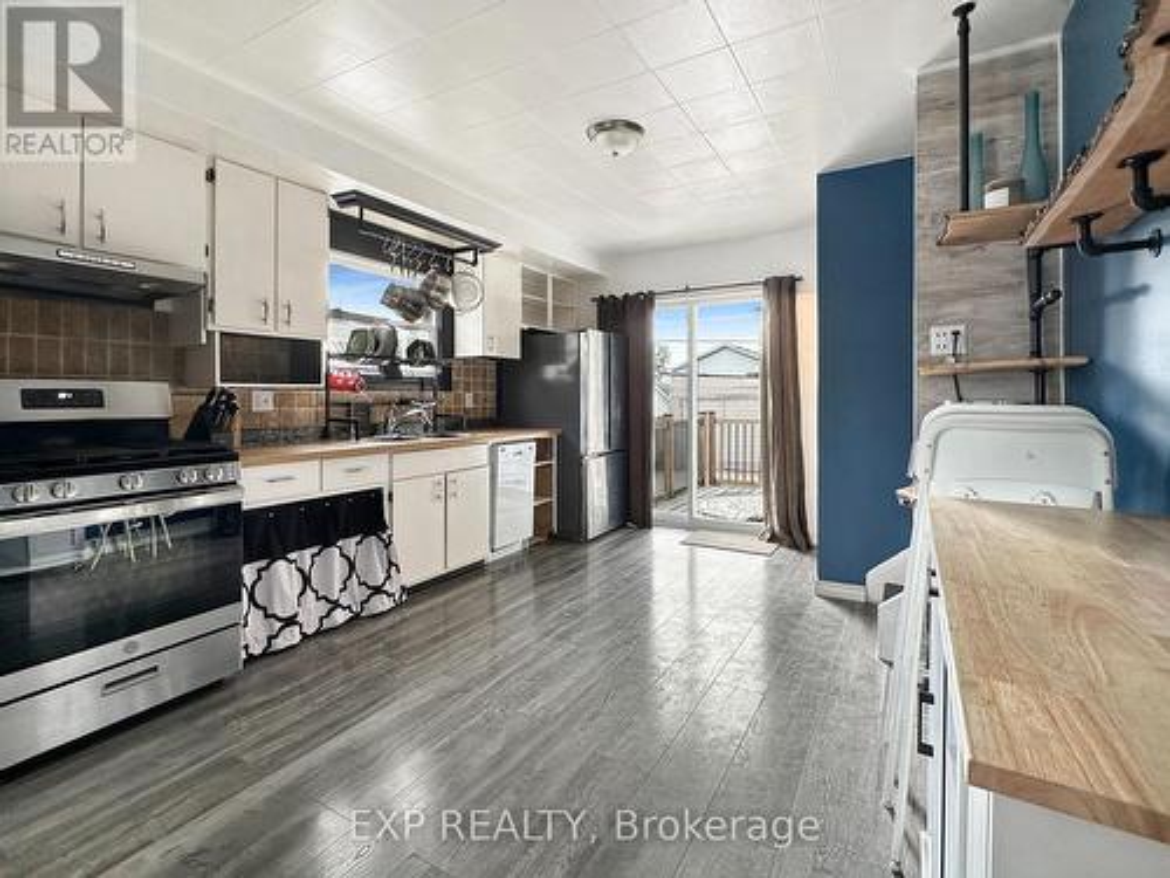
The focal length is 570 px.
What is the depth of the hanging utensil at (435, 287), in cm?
349.8
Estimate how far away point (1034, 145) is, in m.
2.002
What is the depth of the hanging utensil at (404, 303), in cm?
349.3
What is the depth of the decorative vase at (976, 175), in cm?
220.1
